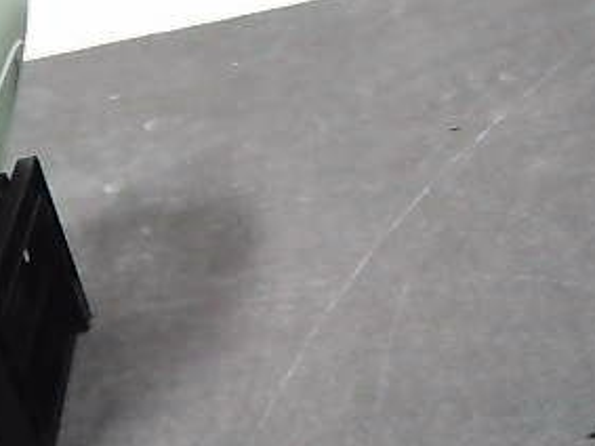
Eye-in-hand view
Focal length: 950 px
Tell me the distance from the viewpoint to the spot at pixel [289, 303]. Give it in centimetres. 39.1cm from the camera.
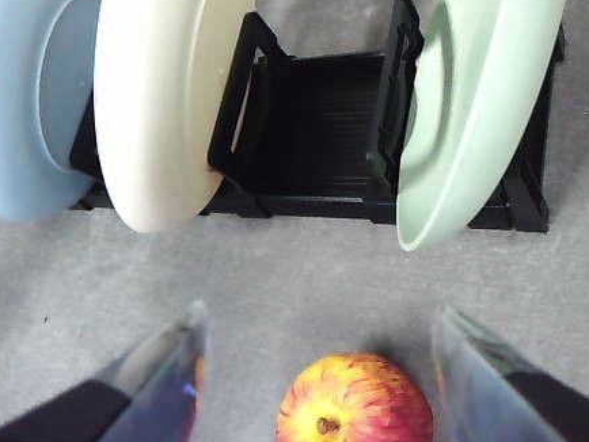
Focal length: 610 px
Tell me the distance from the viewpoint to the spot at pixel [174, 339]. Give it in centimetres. 11.2cm from the camera.
